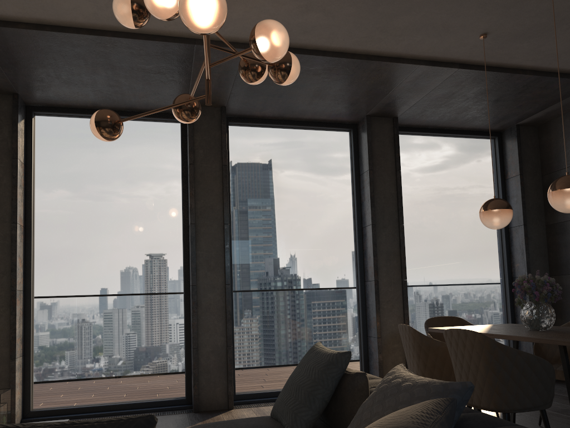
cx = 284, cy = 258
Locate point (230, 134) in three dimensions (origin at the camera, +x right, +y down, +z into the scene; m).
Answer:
(-0.59, -1.34, 5.28)

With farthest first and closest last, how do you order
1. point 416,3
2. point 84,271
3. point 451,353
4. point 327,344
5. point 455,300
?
point 455,300 → point 327,344 → point 84,271 → point 416,3 → point 451,353

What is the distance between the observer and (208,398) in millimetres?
4725

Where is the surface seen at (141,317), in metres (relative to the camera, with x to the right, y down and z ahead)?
(-1.43, 0.58, 4.89)

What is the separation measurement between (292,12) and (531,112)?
333 cm

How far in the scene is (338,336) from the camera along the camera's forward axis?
5.37m

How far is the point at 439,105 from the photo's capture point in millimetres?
5149

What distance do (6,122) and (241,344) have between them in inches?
120

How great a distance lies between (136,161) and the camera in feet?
16.5

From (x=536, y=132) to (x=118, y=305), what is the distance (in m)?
5.19

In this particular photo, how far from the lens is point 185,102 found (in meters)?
2.63

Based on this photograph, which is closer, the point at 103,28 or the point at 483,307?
the point at 103,28

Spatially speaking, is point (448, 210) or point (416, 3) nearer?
point (416, 3)

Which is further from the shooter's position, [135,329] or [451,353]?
[135,329]

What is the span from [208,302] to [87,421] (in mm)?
3623

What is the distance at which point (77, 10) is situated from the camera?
3363 mm

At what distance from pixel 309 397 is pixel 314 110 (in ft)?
11.8

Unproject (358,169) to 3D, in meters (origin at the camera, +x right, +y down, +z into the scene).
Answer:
(0.84, -1.02, 5.57)

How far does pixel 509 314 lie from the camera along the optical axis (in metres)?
5.90

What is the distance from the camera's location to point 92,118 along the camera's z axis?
9.43 feet

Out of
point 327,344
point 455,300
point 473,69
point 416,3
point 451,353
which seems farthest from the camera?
point 455,300

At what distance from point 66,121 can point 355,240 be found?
325 centimetres

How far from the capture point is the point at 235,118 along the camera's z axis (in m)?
5.27
